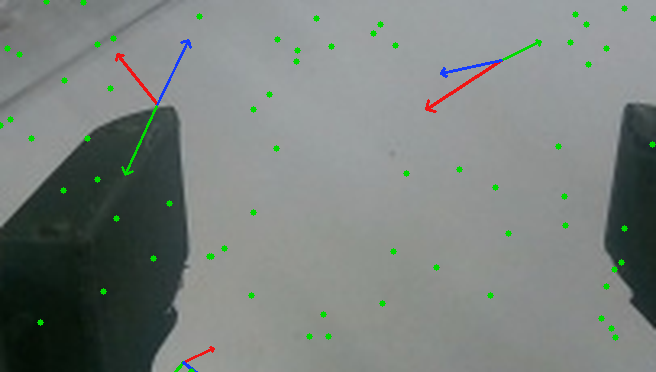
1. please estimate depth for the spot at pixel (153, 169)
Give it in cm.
9.0
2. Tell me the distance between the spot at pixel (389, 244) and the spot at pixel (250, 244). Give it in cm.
3.9
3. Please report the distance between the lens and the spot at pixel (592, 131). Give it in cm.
21.2
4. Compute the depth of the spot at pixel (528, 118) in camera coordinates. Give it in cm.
21.7
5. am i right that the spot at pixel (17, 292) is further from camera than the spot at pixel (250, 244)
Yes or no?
No
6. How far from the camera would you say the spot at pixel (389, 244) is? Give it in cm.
19.6
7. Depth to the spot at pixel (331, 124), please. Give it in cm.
22.0
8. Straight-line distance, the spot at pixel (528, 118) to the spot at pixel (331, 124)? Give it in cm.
6.1
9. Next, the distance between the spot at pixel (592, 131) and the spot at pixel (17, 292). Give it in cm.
18.1
